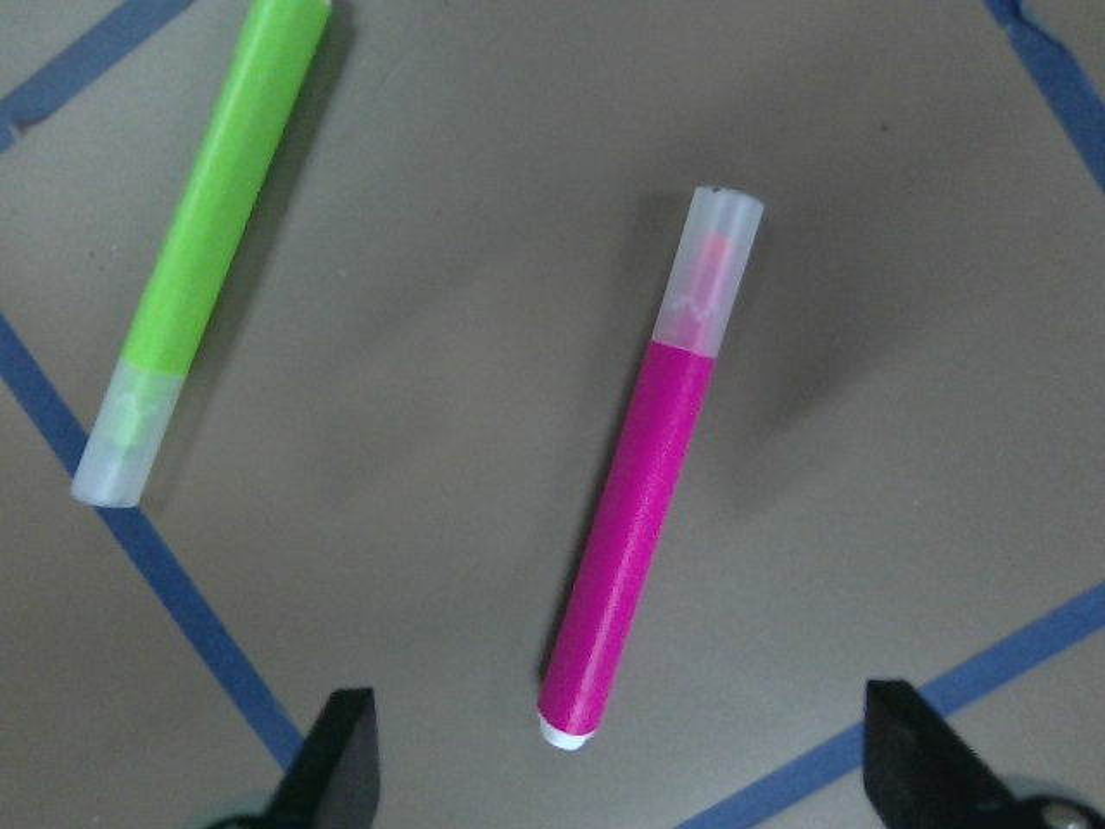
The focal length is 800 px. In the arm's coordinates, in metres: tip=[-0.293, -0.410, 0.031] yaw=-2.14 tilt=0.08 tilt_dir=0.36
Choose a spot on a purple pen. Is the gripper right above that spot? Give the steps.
Purple pen: at (722, 220)
Going straight down, the gripper lands at: (614, 657)
Gap right in the picture ≈ 0.025 m
Gap up in the picture ≈ 0.098 m
Picture right, in the arm's axes = (cos(yaw), sin(yaw)) = (cos(-2.14), sin(-2.14)) = (-0.539, -0.842)
Picture up, in the arm's axes = (-sin(yaw), cos(yaw)) = (0.842, -0.539)
Move = gap right × picture right + gap up × picture up = 0.025 × (-0.539, -0.842) + 0.098 × (0.842, -0.539) = (0.069, -0.074) m
New position = tip + move = (-0.293, -0.410) + (0.069, -0.074) = (-0.224, -0.484) m
Distance to move = √(0.069² + (-0.074)²) = 0.101 m
Lined up (within 0.02 m)? 0.101 ≥ 0.02, so no
